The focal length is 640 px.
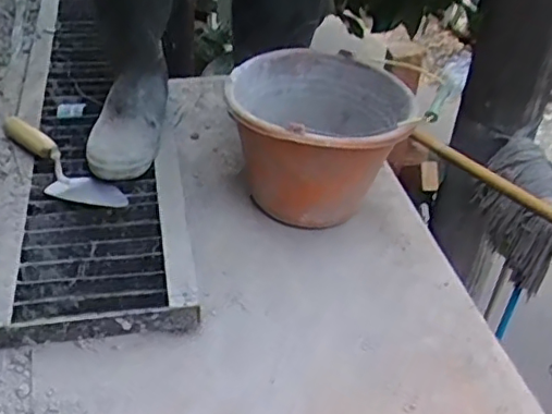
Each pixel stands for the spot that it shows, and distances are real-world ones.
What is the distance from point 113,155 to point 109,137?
4.1 cm

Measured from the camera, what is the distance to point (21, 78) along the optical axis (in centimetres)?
122.6

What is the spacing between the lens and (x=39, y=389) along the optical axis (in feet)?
2.52

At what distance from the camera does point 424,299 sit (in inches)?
37.03

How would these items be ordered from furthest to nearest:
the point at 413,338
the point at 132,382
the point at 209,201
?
the point at 209,201 → the point at 413,338 → the point at 132,382

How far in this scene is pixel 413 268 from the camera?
3.195 feet

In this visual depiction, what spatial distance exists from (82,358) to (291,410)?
269mm

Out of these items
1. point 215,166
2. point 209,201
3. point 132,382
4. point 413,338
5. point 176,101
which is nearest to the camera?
point 132,382

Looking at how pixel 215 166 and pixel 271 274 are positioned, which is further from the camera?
pixel 215 166

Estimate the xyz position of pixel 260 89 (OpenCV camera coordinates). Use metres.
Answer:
(-0.025, -0.193, 1.059)

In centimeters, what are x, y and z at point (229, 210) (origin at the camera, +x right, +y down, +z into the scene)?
(-7.4, 0.6, 101.3)

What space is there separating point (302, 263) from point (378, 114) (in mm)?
289

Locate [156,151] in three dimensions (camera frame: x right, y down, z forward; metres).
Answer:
(-0.192, -0.088, 1.029)

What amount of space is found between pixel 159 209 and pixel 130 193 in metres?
0.07

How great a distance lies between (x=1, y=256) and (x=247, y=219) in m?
0.36

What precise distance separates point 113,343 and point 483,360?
0.49 m

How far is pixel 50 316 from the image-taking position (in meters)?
0.81

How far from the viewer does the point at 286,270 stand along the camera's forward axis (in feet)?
3.10

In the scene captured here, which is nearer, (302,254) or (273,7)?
(302,254)

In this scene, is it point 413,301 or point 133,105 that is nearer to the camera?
point 413,301

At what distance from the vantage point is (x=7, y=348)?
793 mm

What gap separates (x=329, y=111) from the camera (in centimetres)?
112.1

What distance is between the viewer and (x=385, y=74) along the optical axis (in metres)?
1.03
